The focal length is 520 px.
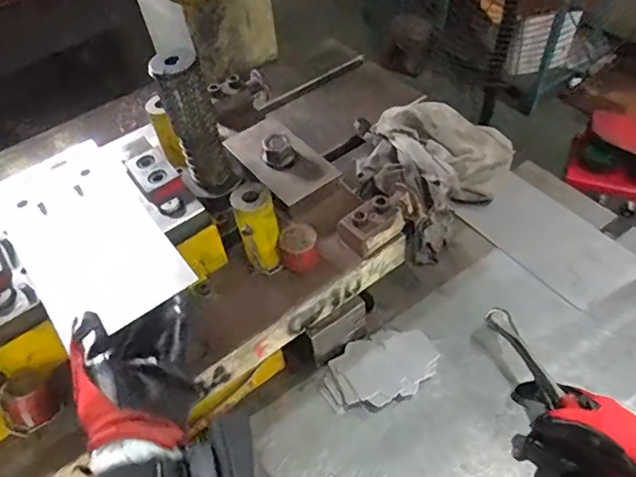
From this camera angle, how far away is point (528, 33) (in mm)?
2329

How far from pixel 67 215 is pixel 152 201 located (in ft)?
0.293

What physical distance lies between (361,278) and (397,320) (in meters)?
0.101

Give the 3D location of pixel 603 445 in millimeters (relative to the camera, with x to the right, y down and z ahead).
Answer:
(251, 182, 460)

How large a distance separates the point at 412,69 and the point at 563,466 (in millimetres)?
2564

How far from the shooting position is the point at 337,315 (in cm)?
59.0

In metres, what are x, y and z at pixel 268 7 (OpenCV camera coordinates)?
(-0.095, -0.443, 1.004)

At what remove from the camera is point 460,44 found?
97.17 inches

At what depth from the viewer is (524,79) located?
2519 millimetres

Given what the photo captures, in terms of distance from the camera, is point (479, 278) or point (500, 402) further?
point (479, 278)

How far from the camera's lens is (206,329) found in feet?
1.732

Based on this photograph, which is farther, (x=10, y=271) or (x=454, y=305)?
(x=454, y=305)

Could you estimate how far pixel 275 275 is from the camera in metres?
0.561

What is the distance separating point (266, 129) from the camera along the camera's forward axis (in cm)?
69.6

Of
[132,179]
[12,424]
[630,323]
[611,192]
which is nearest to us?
[12,424]

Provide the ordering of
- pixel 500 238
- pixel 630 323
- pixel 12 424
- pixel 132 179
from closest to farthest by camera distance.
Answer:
pixel 12 424
pixel 132 179
pixel 630 323
pixel 500 238

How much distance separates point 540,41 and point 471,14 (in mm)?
383

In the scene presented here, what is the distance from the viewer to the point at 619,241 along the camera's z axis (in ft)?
2.310

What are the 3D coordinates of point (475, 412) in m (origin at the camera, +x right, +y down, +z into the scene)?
(0.174, 0.192, 0.577)

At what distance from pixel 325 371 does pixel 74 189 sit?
1.121 ft

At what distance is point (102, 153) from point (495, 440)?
1.763 feet

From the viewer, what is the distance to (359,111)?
93.5 centimetres
